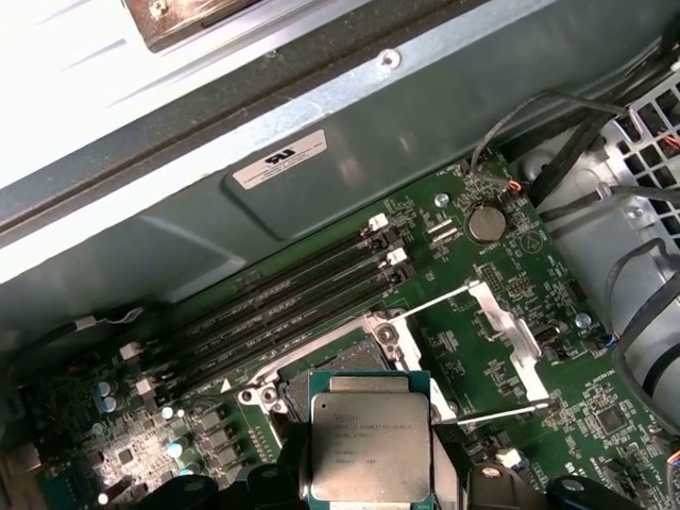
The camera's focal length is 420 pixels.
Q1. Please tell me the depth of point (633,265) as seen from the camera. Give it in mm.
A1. About 244 mm.

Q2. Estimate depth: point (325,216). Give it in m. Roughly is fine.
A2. Its depth is about 0.22 m.

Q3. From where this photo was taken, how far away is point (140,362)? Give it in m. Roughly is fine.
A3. It's 0.22 m away.

